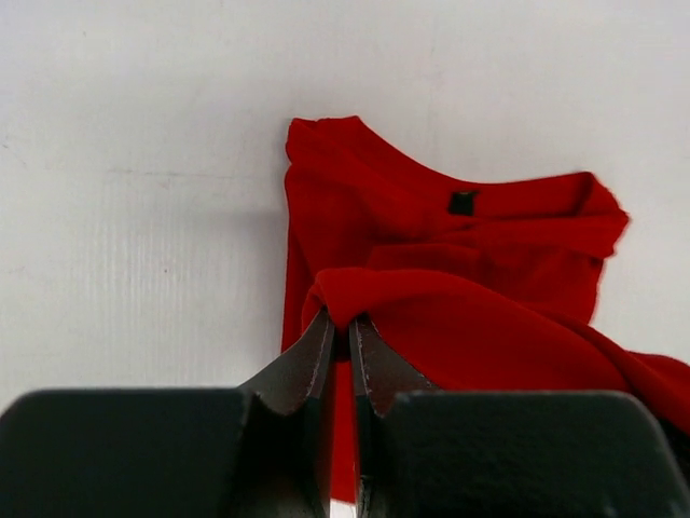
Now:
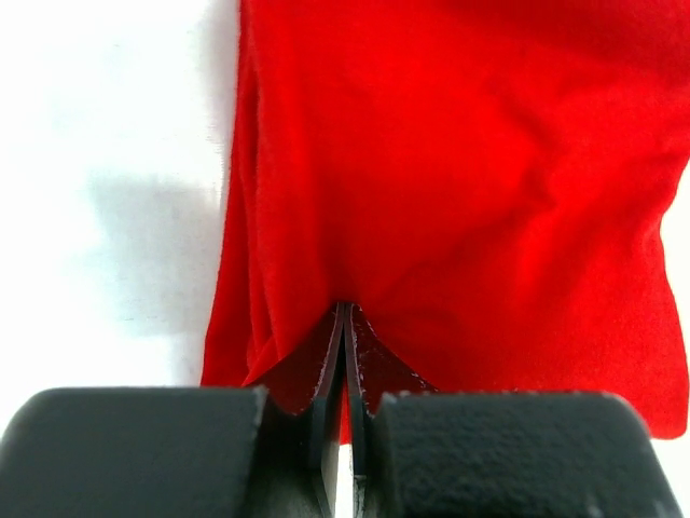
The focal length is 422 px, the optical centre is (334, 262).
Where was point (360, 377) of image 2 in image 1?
on the gripper
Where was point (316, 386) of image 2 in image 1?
on the gripper
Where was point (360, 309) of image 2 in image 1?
moved
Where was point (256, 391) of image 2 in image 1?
on the gripper
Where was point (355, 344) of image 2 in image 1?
on the gripper
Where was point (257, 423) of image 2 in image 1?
on the gripper
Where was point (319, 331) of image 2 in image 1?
on the gripper
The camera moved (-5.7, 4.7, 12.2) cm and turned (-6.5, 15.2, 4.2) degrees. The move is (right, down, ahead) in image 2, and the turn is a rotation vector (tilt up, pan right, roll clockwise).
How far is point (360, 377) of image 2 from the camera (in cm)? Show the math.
Match in image 1: it moves with the camera, so can't triangulate
Depth ≈ 8.3 cm
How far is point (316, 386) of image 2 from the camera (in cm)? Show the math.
Match in image 1: it moves with the camera, so can't triangulate
Depth ≈ 7.8 cm
